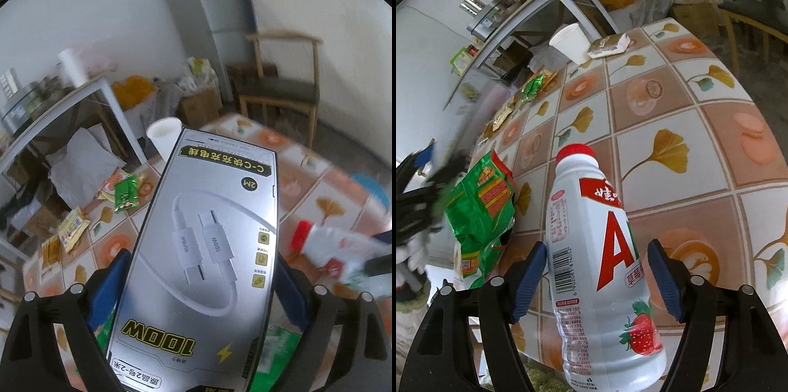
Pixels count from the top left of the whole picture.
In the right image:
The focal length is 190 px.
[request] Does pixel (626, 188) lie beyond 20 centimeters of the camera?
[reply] Nope.
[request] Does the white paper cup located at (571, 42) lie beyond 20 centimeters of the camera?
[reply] Yep.
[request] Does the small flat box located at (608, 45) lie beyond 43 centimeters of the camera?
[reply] Nope.
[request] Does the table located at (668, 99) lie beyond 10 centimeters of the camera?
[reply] Yep.
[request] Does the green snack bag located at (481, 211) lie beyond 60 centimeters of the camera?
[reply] Nope.
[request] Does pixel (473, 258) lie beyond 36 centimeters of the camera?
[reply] Nope.
